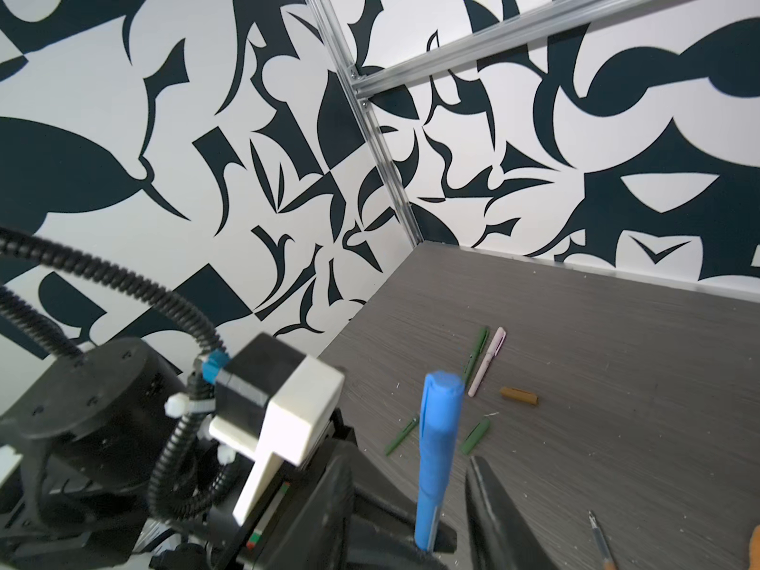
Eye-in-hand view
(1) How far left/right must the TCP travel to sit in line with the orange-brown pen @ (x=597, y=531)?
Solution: That's 21.4 centimetres right.
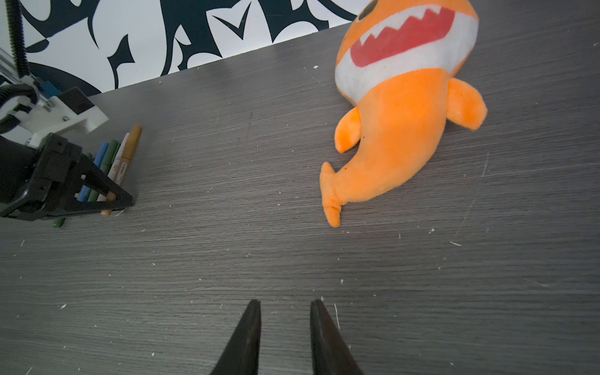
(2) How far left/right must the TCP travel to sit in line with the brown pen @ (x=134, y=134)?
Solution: That's 27.0 centimetres left.
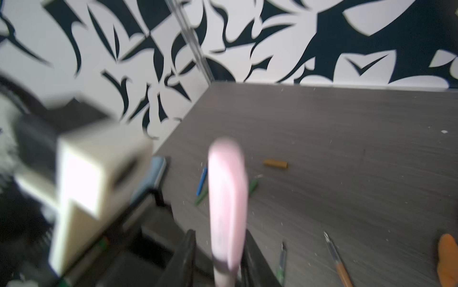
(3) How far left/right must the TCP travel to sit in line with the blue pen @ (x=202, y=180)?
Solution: That's 4.1 centimetres left.
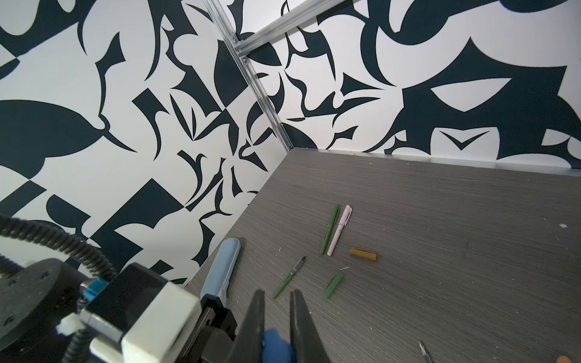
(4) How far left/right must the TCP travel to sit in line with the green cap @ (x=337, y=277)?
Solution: That's 13.5 centimetres right.
